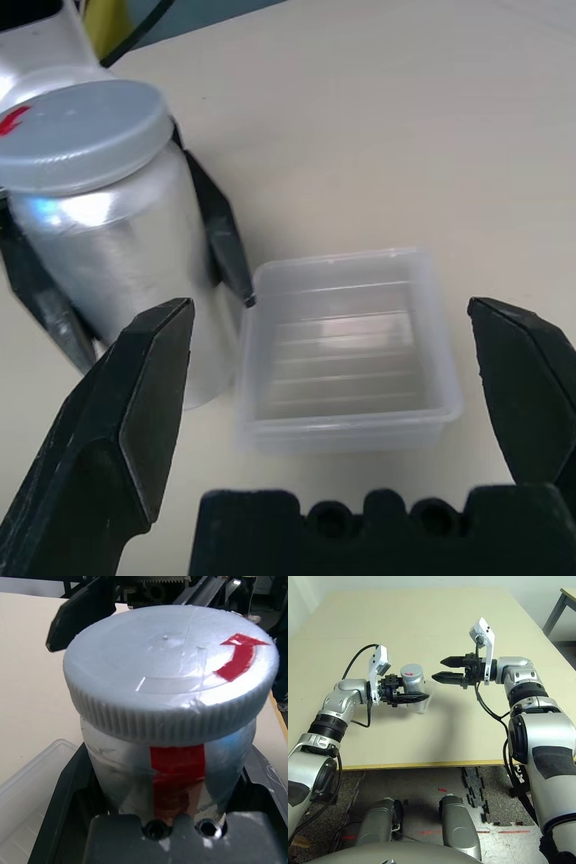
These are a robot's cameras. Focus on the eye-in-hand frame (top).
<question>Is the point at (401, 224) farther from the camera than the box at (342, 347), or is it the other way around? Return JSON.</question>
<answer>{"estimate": "point at (401, 224)"}</answer>
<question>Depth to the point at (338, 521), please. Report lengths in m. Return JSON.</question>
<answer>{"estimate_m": 0.062}</answer>
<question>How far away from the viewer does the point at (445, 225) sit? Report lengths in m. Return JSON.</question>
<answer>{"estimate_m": 0.325}</answer>
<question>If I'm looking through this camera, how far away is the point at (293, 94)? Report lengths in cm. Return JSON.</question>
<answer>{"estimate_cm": 49.3}</answer>
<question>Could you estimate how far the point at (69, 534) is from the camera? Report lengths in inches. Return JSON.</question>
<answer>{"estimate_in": 2.6}</answer>
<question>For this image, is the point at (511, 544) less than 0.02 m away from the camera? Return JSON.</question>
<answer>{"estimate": false}</answer>
